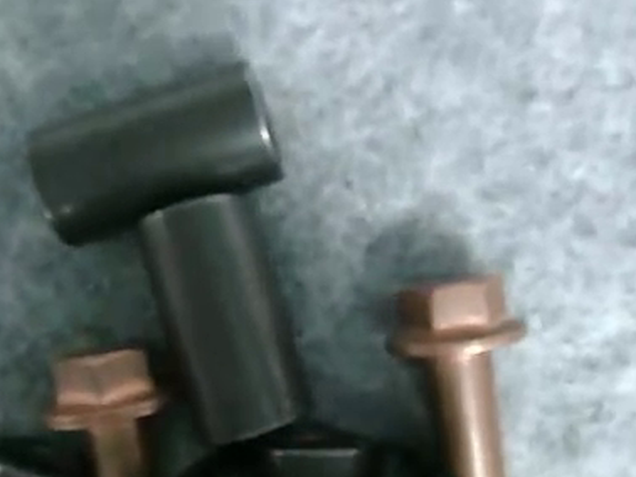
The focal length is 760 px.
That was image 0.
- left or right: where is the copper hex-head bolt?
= right
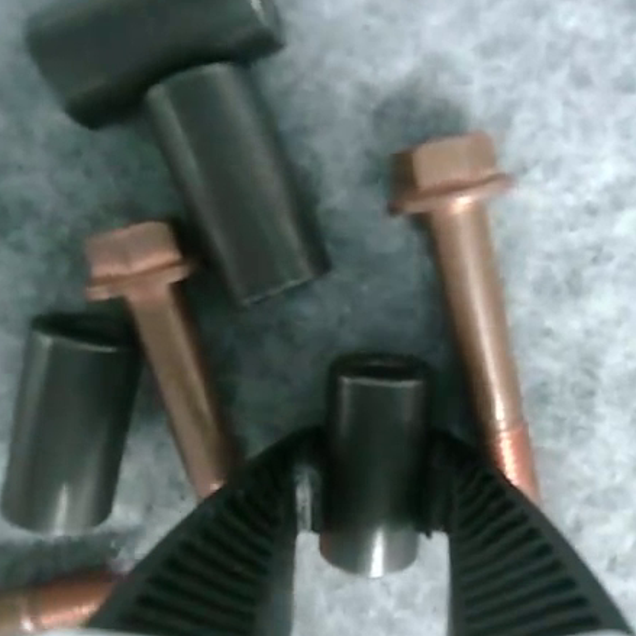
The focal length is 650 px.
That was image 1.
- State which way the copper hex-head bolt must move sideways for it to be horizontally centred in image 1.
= left
